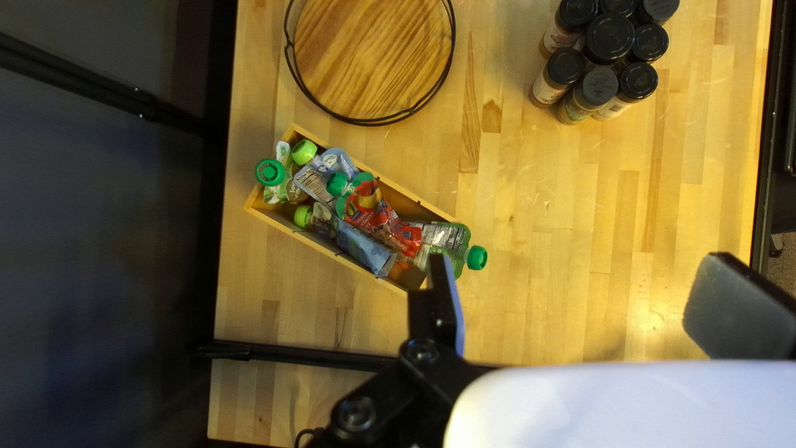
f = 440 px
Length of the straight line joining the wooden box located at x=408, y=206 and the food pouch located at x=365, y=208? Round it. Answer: approx. 8 cm
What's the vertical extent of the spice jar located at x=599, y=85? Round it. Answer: approx. 11 cm
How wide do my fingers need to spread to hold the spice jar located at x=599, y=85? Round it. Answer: approx. 4 cm
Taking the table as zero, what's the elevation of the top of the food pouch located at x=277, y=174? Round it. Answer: approx. 17 cm
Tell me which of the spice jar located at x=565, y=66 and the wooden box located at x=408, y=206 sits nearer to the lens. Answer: the spice jar
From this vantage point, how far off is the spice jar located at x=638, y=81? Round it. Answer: approx. 51 cm
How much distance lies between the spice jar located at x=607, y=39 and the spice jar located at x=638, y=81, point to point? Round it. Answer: approx. 6 cm
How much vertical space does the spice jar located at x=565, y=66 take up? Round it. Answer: approx. 11 cm
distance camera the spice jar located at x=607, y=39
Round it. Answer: approx. 50 cm
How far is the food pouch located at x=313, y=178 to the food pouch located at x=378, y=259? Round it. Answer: approx. 14 cm
